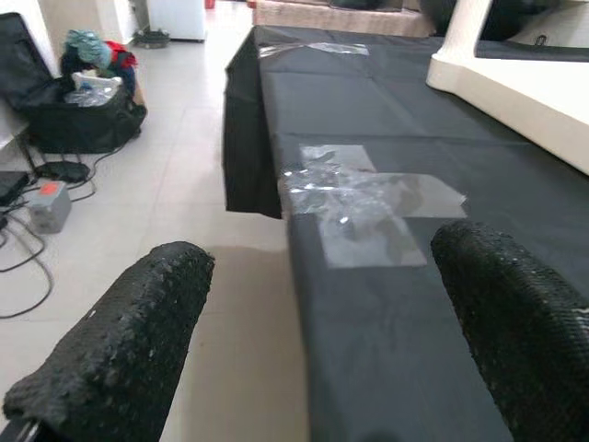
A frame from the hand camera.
Along the viewing direction, how far away is pixel <522, 278>?
A) 0.197 m
B) 0.071 m
C) 0.118 m
D) 0.328 m
Answer: B
Please tell me the depth of pixel <456, 60> as seen from the camera.
A) 0.481 m
B) 0.986 m
Answer: A
What distance is pixel <467, 153> from the camera at?
A) 0.326 m
B) 0.168 m
C) 0.086 m
Answer: A
So which is further, pixel <265, 50> or pixel <55, 215>?
A) pixel <55, 215>
B) pixel <265, 50>
Answer: A
How far away from the viewer does pixel <161, 279> sit?
A) 0.115 m
B) 0.173 m
C) 0.077 m
D) 0.259 m
Answer: C
